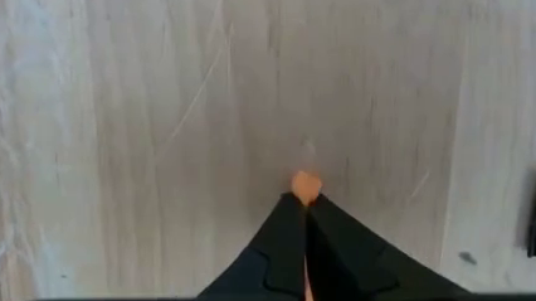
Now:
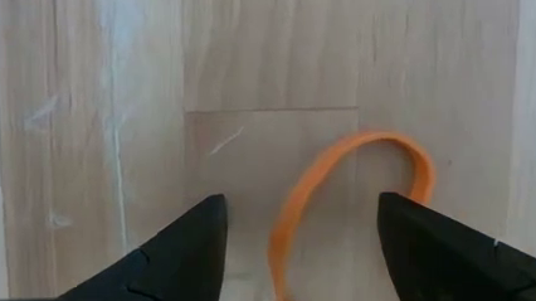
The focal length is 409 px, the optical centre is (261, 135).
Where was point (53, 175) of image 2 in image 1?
out of view
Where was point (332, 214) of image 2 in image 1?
out of view
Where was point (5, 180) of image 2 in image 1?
out of view
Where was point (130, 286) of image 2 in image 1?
on the gripper
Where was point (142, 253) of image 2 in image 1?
on the gripper
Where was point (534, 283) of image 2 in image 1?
on the gripper
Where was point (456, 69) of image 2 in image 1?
out of view
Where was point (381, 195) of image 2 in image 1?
on the gripper
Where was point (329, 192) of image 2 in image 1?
out of view
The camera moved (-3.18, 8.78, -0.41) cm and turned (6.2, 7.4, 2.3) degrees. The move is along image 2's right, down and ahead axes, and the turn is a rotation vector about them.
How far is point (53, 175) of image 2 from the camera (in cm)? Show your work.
Match in image 1: out of view, so can't triangulate
Estimated depth ~ 10.5 cm
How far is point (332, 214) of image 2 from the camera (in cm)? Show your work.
Match in image 1: out of view, so can't triangulate
Estimated depth ~ 11.6 cm
